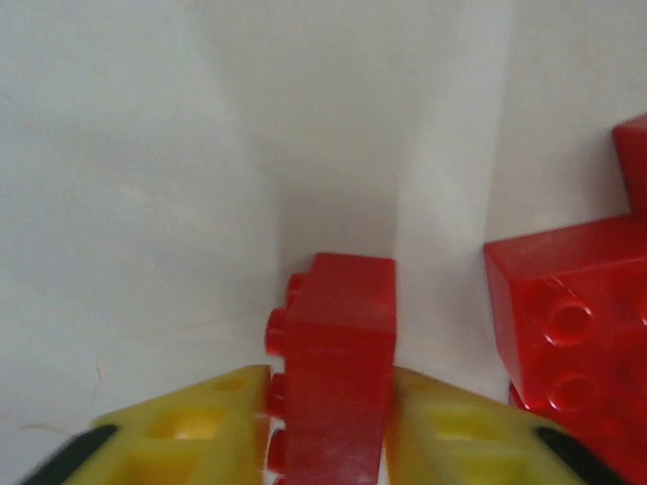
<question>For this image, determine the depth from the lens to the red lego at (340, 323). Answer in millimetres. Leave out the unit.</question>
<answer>68</answer>
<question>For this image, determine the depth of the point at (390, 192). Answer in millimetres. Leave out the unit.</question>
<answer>88</answer>
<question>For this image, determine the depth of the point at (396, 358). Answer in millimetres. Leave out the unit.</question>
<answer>104</answer>
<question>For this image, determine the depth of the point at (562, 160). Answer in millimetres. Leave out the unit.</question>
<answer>82</answer>
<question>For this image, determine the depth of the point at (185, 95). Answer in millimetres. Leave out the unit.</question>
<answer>85</answer>
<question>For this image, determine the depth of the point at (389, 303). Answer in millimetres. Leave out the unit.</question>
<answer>75</answer>
